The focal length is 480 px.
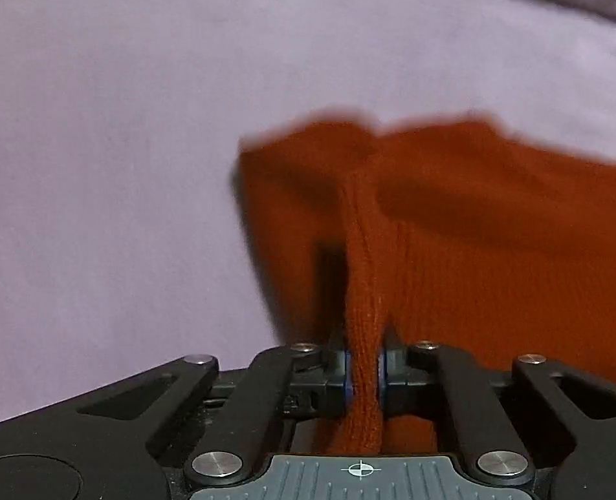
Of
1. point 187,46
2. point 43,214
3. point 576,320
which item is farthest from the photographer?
point 187,46

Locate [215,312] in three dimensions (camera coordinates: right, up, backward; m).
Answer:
(-0.038, -0.026, -0.195)

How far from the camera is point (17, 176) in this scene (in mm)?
218

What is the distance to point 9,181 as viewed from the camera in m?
0.22

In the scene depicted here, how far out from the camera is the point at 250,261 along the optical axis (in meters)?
0.21

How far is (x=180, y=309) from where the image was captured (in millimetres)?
194

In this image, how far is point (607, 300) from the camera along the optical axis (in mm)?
185

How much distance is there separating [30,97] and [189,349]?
0.655ft

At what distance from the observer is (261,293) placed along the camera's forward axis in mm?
201

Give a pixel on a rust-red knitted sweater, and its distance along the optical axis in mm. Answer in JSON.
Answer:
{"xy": [552, 246], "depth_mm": 200}

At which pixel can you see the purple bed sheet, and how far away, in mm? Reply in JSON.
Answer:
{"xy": [34, 91], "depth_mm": 262}

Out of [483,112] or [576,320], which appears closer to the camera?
[576,320]

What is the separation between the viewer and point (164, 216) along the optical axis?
0.726 ft

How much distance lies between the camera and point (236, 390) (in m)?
0.09

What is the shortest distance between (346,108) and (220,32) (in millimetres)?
127

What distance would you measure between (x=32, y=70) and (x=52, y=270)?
172mm

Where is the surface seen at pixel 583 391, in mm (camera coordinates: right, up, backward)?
(54, -30, -82)

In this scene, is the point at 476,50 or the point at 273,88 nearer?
the point at 273,88
